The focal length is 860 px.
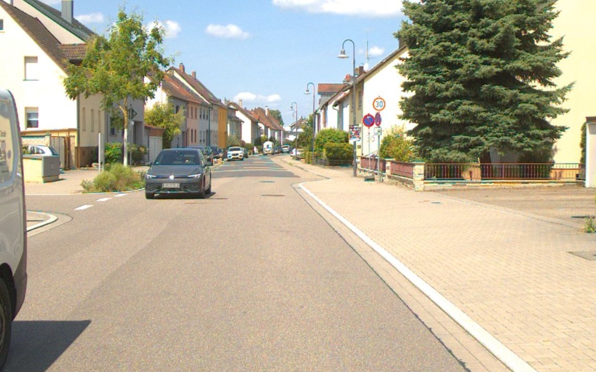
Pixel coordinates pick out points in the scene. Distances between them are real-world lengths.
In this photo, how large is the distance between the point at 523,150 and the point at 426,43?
269 inches

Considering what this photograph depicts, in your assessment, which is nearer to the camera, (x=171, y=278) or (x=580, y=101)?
(x=171, y=278)

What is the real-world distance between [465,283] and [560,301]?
1.42 metres

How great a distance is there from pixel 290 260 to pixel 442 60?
20.3 meters

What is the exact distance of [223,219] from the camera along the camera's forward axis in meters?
18.8

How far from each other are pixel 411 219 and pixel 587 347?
11756 mm

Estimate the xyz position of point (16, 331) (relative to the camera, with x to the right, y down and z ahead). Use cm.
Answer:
(-198, 98, 611)

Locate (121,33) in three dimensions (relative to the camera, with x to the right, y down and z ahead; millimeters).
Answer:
(-7135, -5905, 34609)

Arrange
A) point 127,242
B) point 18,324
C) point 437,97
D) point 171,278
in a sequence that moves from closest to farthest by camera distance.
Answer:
1. point 18,324
2. point 171,278
3. point 127,242
4. point 437,97

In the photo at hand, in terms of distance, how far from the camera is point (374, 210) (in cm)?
2123

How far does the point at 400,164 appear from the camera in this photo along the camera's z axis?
34.3 meters

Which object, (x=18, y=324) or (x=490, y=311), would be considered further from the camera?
(x=490, y=311)

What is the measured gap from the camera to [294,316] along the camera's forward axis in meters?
8.06

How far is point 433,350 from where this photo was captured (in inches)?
263

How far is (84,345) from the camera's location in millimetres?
6879

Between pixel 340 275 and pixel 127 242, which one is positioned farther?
pixel 127 242

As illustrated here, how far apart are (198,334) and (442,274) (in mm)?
4236

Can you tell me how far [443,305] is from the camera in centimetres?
862

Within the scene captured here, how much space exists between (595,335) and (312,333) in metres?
2.33

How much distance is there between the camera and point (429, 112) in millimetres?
31611

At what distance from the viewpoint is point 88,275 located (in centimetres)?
1052

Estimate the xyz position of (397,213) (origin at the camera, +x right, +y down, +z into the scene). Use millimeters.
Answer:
(2325, 612, 20080)

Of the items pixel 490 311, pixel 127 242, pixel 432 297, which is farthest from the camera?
pixel 127 242
